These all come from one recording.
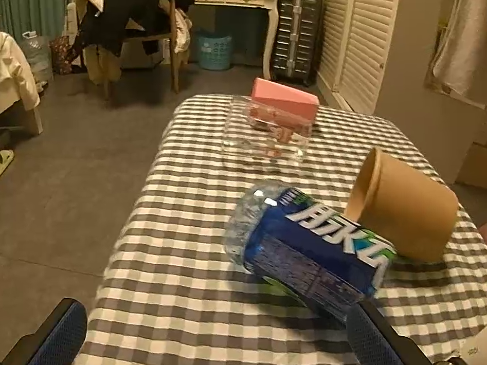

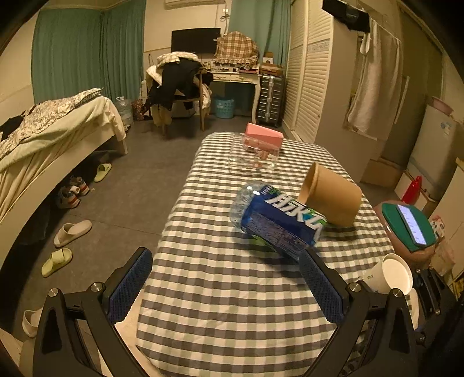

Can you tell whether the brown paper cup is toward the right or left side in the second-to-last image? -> right
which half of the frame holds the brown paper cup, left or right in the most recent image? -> right
